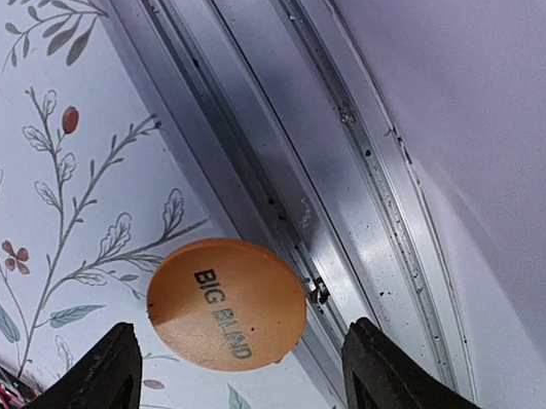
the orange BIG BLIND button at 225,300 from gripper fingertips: 1.5 centimetres
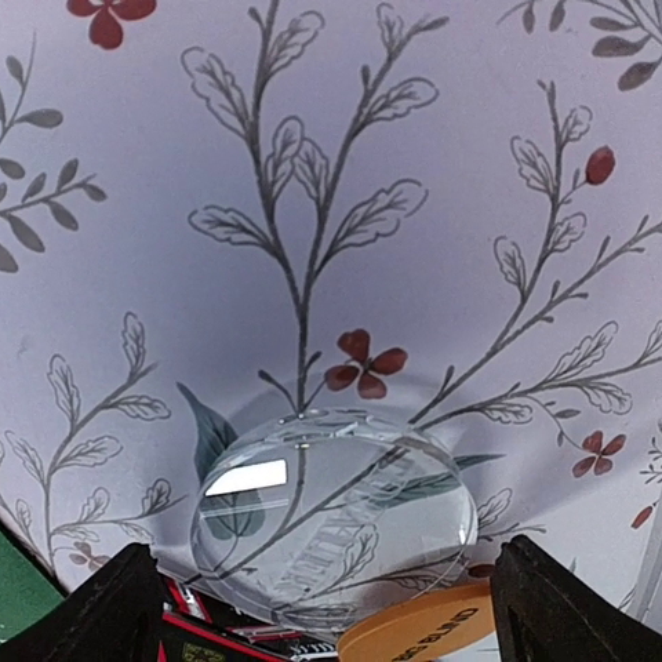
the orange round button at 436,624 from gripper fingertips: 3.7 centimetres
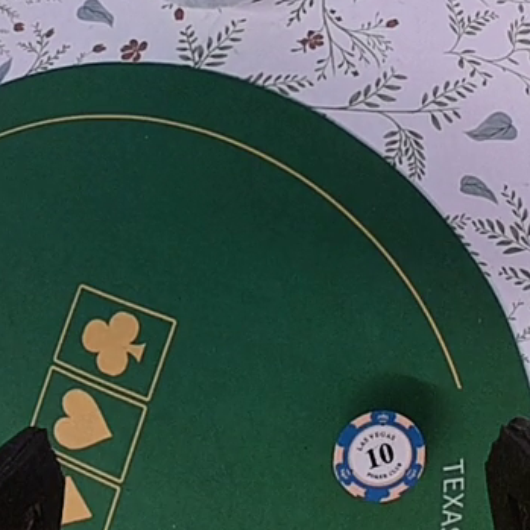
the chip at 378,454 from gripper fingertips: 12.9 centimetres
